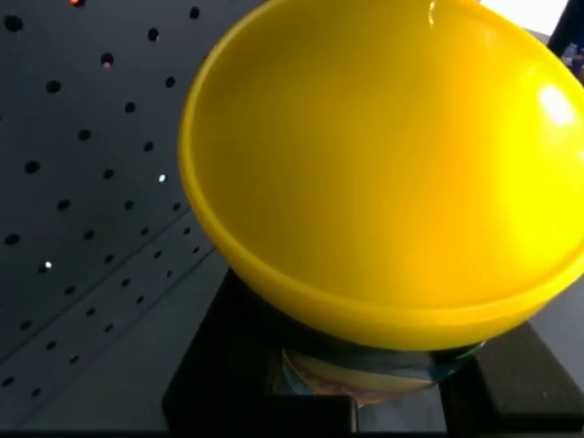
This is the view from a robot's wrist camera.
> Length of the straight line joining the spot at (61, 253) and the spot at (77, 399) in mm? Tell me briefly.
Looks like 99mm.
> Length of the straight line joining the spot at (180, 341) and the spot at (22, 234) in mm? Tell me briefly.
Looks like 116mm.
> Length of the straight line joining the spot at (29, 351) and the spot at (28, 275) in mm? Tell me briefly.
Looks like 51mm.
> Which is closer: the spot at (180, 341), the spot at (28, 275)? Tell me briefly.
The spot at (28, 275), by the look of it.
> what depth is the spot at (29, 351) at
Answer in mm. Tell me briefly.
244mm.
